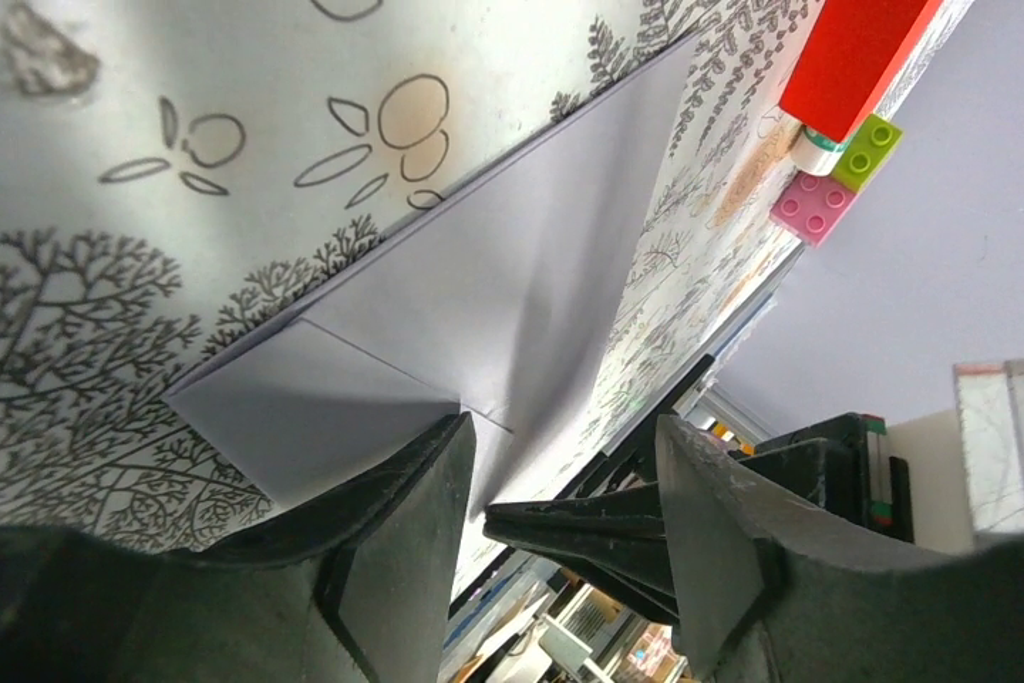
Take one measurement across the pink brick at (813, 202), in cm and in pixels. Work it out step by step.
Physical size ≈ 3.3 cm
Edges: (792, 232), (831, 179)
Size in the image = sqrt((831 - 792)^2 + (232 - 179)^2) = 66 px
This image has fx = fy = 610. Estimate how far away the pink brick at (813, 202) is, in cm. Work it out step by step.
Depth = focal length * physical size / size in the image = 610 * 3.3 / 66 = 30.5 cm
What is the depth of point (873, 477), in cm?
16.2
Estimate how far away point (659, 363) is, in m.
0.379
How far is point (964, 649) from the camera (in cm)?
3.7
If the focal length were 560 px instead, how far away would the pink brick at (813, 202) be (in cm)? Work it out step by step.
Depth = focal length * physical size / size in the image = 560 * 3.3 / 66 = 28.0 cm
